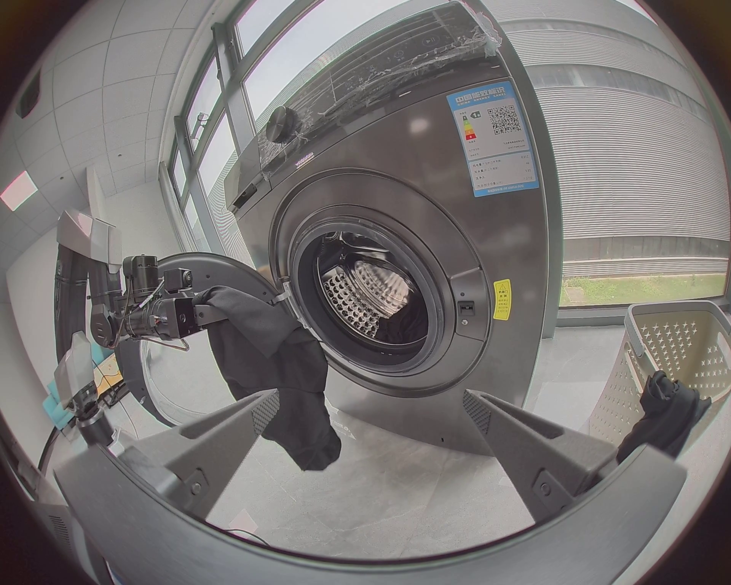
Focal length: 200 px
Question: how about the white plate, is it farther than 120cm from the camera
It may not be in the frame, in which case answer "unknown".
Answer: unknown

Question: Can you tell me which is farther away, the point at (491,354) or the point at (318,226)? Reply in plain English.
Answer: The point at (318,226) sits farther back.

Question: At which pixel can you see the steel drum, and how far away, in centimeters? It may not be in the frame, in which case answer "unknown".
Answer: (366,286), 64.2cm

